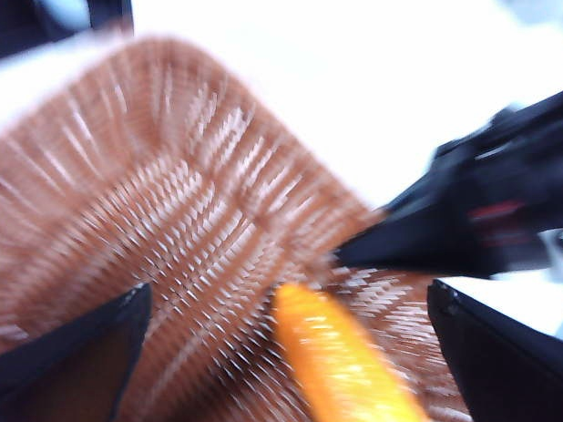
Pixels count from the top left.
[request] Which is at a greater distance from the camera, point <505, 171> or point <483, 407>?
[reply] point <505, 171>
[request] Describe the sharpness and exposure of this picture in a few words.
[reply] Blurry, with an overexposed white background.
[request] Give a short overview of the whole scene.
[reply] A brown woven basket fills much of the view, with a bumpy yellow-orange object that looks like corn in it at the bottom. Dark gripper fingers show at the lower left and lower right, and another black mechanical-looking part reaches in from the right. The background is mostly bright white, with a dark, blurry object in the top left corner.
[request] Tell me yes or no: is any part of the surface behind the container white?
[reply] Yes, the surface behind it is bright white.
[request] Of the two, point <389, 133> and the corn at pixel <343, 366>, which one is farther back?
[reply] point <389, 133>
